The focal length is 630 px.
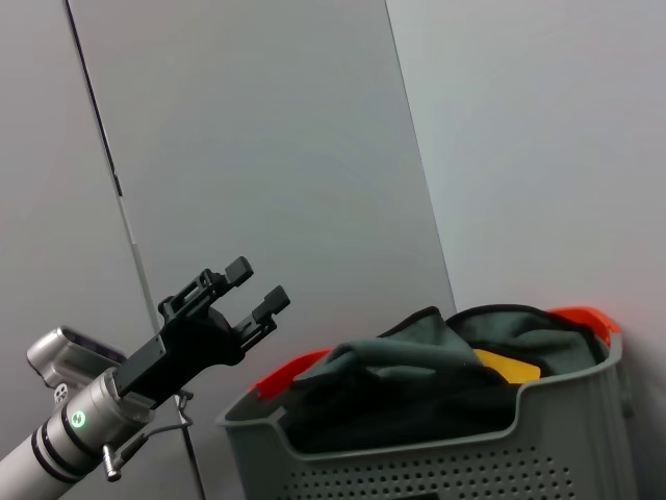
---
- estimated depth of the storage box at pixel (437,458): 496 mm
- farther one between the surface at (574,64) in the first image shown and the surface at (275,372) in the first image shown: The surface at (275,372) in the first image shown
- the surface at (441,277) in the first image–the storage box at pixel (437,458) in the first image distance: 389 mm
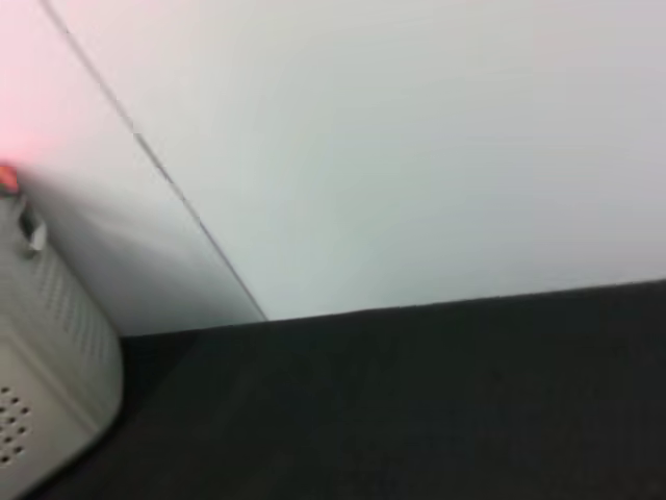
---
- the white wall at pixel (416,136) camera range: 422 mm
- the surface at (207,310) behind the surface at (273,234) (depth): 79 mm
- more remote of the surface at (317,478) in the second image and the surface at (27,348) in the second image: The surface at (27,348) in the second image
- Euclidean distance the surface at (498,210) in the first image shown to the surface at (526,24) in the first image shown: 207 mm
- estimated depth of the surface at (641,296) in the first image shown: 602 mm
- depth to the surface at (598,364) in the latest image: 350 mm
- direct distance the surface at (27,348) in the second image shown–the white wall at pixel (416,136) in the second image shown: 289 mm
